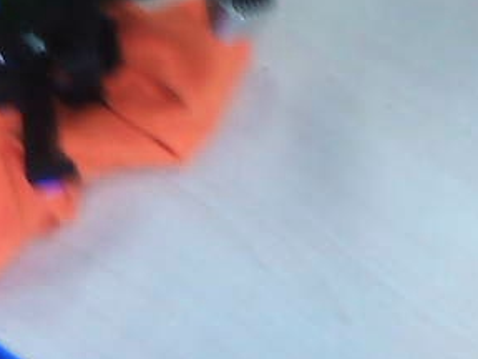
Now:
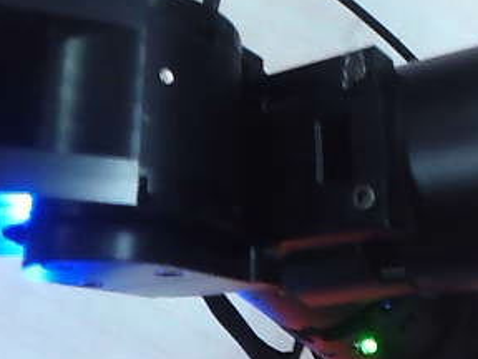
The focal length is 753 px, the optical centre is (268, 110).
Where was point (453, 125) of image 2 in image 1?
moved
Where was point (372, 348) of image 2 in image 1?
moved
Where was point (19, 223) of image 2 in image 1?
moved
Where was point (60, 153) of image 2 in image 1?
moved
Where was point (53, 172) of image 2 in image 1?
moved
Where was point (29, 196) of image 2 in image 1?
moved
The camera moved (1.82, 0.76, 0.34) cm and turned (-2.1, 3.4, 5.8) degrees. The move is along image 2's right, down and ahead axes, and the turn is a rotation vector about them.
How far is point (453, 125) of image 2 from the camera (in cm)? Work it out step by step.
Match in image 1: it moved, so can't triangulate
Estimated depth ~ 16.7 cm
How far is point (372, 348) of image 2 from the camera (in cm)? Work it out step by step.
Match in image 1: it moved, so can't triangulate
Estimated depth ~ 23.5 cm
